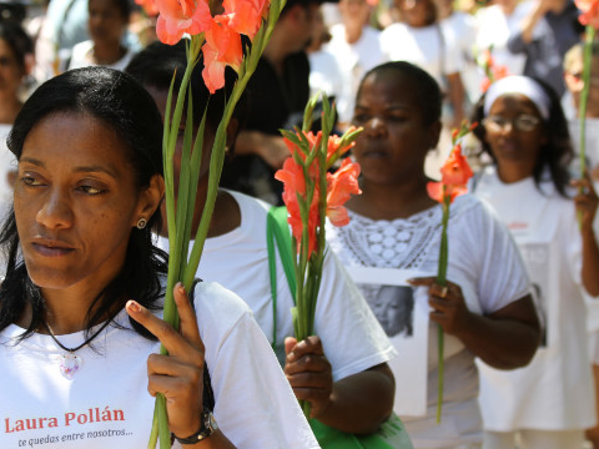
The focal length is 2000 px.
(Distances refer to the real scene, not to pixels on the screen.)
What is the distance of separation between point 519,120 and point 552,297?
0.80 m

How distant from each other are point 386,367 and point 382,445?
209 mm

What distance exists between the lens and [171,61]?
5.42m

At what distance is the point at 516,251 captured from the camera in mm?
6840

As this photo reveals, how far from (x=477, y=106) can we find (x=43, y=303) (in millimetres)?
5490

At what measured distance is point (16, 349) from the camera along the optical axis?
3.83 metres

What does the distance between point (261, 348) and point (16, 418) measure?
0.48 metres

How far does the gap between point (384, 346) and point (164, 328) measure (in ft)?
6.28

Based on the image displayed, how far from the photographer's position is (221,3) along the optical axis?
4005mm

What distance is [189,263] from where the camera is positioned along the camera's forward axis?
3557 millimetres

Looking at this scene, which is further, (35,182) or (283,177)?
(283,177)

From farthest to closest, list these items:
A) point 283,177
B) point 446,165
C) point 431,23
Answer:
point 431,23, point 446,165, point 283,177

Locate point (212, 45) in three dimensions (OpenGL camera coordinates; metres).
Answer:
(-0.15, 0.31, -3.50)

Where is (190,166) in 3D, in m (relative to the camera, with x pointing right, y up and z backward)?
(-0.20, 0.10, -3.59)

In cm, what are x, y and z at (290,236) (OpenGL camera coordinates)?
(-2, -3, -530)

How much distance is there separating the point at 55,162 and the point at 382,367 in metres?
1.71

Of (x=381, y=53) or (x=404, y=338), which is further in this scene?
(x=381, y=53)

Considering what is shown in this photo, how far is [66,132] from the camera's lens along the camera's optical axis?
12.5ft

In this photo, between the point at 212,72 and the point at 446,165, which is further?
the point at 446,165

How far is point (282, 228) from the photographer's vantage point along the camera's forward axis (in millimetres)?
5311

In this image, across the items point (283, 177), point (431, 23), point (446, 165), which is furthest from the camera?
point (431, 23)

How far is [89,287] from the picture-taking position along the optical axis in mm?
3962

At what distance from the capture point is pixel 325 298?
5100 millimetres
